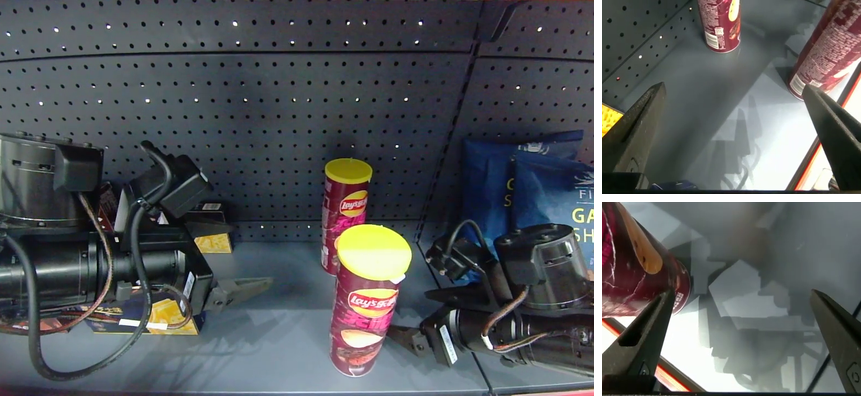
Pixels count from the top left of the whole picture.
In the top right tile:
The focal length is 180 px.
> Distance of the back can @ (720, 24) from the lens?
25.8 centimeters
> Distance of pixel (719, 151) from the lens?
24.8 centimeters
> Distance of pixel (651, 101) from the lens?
9.8 centimeters
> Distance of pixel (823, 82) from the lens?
22.4 centimeters
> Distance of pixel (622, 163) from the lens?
6.6 centimeters
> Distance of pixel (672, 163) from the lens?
24.3 centimeters
